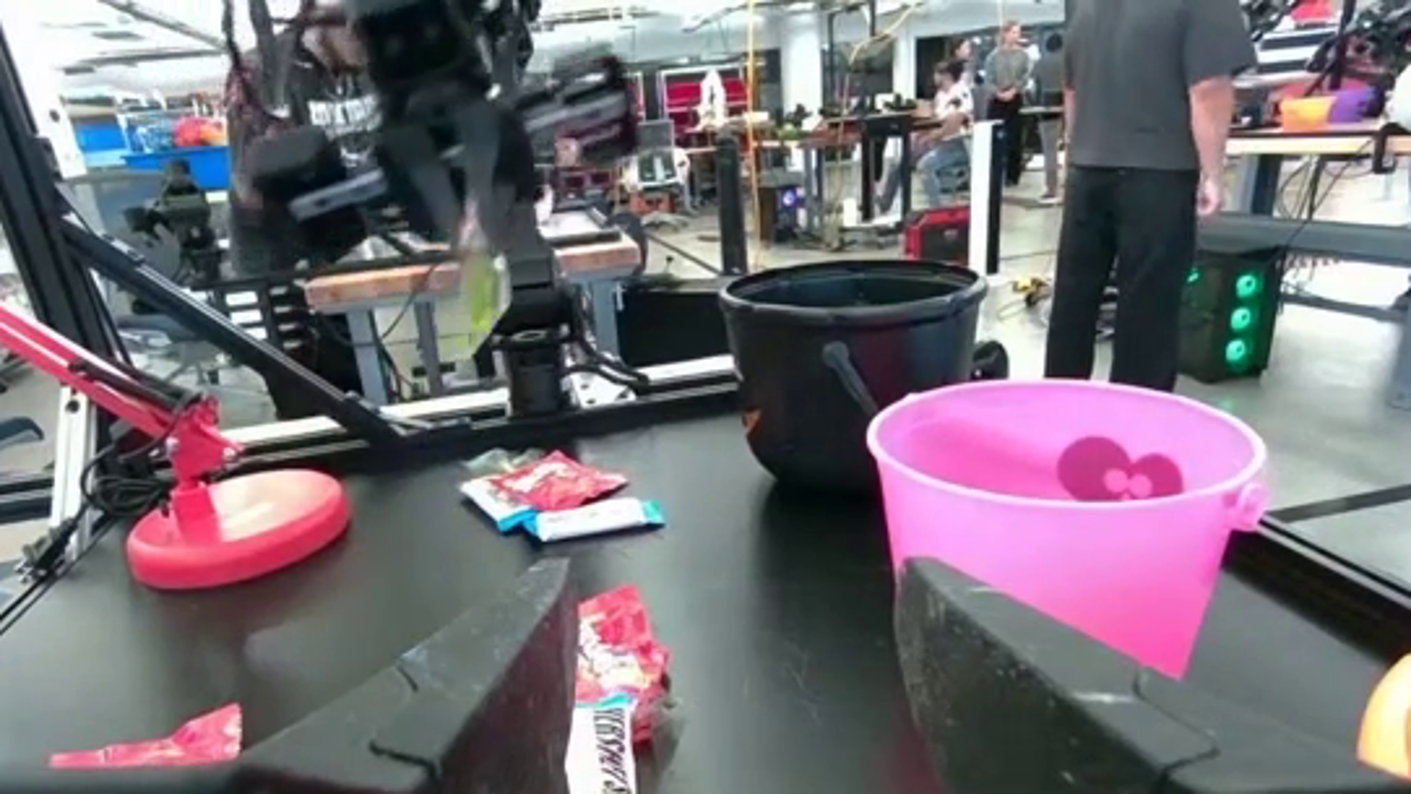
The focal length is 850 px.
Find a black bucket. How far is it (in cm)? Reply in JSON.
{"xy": [852, 329], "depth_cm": 49.7}
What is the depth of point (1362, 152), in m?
2.644
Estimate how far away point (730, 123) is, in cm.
470.5
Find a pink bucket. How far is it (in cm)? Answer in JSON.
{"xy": [1071, 508], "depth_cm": 28.2}
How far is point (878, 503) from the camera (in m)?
0.565
